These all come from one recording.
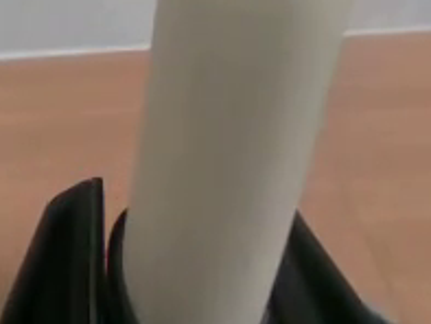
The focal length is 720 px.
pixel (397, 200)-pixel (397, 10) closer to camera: pixel (397, 200)
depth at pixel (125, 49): 661 mm
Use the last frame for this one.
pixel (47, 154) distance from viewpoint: 514 mm
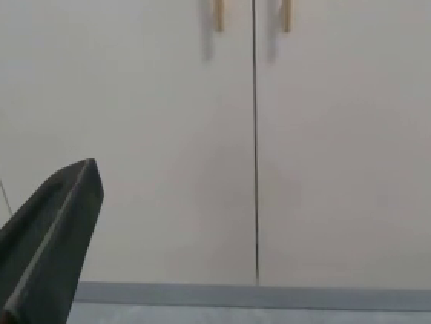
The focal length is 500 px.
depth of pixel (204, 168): 740 mm
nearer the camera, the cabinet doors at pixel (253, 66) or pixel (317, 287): the cabinet doors at pixel (253, 66)
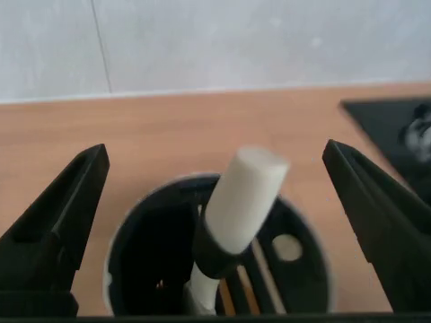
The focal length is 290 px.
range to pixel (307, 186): 487 mm
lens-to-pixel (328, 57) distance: 696 mm
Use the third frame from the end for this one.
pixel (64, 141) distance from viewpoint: 526 mm
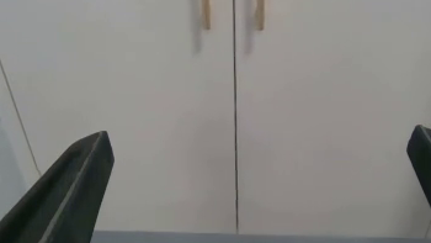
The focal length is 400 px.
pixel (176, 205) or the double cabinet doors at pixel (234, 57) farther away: pixel (176, 205)
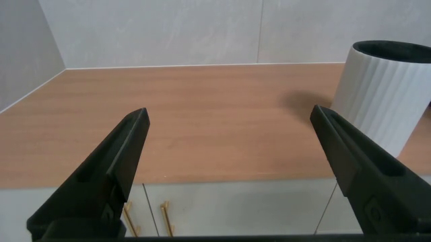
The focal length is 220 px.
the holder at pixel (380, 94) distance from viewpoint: 361 mm
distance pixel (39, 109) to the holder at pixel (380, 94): 773 mm
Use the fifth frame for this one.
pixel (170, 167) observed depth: 405 mm
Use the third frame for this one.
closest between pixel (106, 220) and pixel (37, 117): pixel (106, 220)
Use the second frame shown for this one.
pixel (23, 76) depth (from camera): 682 mm
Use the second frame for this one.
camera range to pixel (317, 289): 897 mm
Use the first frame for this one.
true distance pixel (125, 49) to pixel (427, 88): 263 mm
